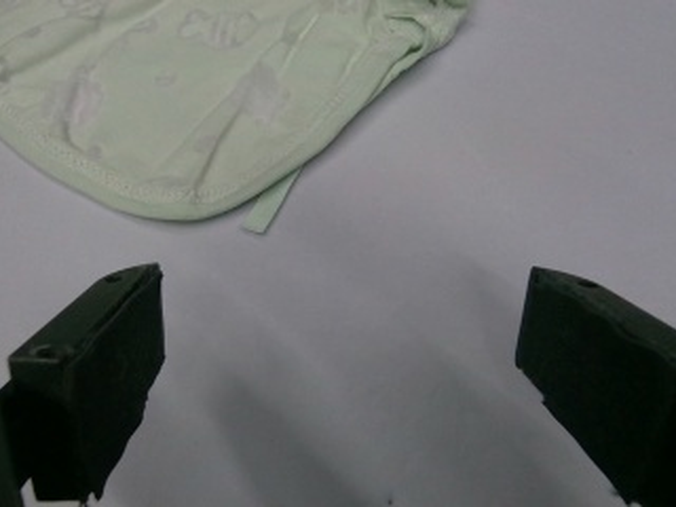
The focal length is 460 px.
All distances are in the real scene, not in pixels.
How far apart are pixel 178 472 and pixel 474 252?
3.85 inches

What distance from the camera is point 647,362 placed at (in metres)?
0.07

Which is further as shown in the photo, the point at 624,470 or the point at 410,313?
the point at 410,313

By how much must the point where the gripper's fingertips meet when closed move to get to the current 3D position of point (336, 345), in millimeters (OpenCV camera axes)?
(1, 18, 8)

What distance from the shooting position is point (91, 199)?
0.14 meters

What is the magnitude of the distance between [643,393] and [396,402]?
58mm

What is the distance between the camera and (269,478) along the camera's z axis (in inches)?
4.11

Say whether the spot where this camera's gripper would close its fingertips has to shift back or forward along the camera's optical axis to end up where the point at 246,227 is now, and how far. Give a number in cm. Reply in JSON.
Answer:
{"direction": "forward", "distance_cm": 2.4}

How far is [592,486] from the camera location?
0.11m

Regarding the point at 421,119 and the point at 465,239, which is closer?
the point at 465,239

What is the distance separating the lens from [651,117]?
0.550 ft

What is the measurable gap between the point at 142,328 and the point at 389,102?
0.12 meters

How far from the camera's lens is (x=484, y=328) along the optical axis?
125mm

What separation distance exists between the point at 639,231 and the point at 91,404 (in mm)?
150

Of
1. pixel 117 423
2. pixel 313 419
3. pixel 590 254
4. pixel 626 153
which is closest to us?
pixel 117 423

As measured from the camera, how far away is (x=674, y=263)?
0.454 feet

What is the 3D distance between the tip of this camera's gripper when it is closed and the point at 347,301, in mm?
17

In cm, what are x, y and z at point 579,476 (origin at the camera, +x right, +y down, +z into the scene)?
(5.4, 5.1, 10.9)

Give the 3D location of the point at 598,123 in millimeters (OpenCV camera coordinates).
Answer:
(89, -45, 165)

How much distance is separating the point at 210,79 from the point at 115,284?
0.370ft

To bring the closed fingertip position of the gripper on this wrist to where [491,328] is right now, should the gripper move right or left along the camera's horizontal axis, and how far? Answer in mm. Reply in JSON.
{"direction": "right", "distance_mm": 42}

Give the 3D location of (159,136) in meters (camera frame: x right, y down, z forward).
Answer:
(-0.061, -0.040, 0.152)

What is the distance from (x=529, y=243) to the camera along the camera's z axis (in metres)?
0.14

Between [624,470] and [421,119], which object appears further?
[421,119]

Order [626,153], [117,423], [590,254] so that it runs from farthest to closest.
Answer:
[626,153] > [590,254] > [117,423]

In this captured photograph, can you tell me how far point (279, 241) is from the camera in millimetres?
136

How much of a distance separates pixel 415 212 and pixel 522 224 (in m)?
0.03
